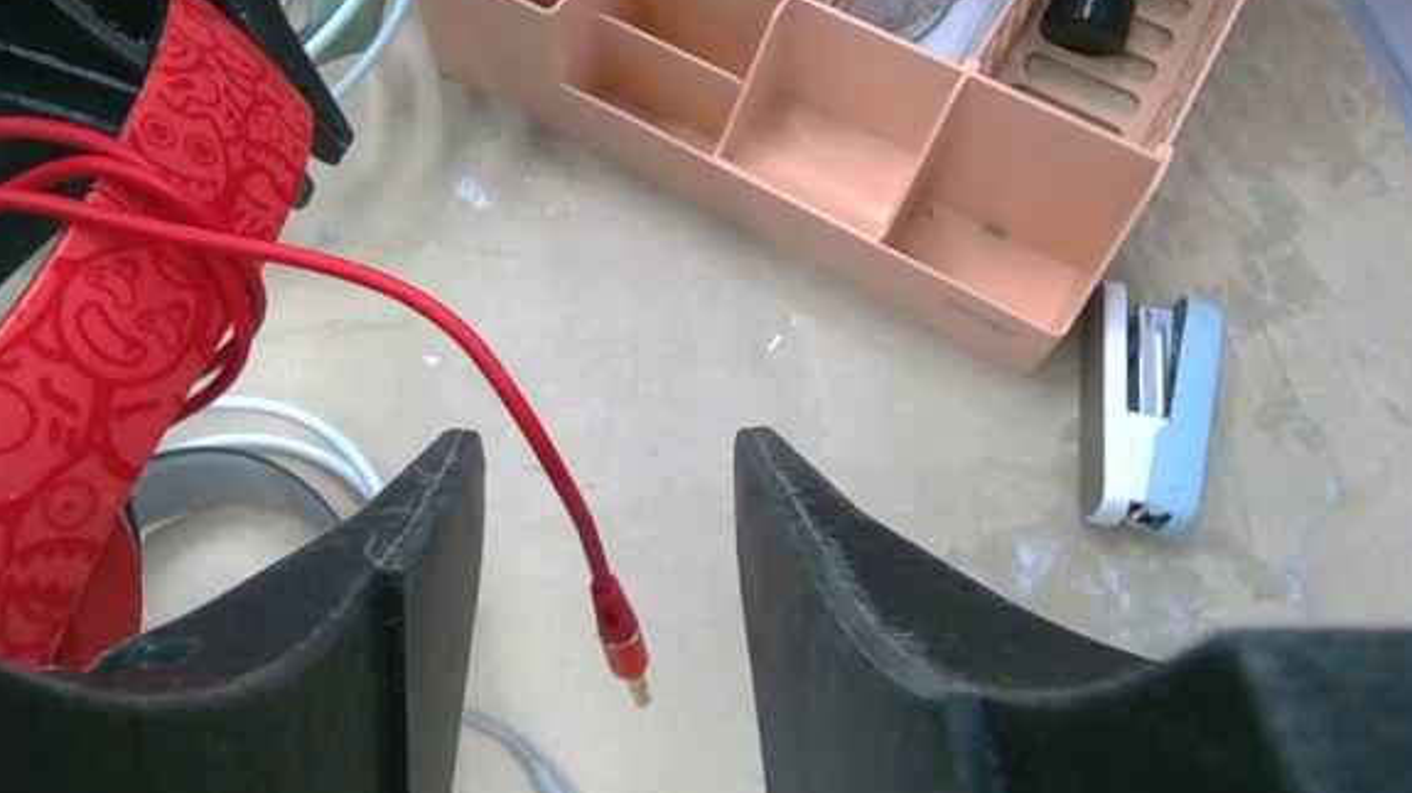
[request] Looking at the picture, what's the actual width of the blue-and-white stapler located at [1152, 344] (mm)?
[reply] It measures about 48 mm.
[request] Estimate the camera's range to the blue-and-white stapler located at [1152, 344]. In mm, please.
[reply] Roughly 442 mm from the viewpoint.
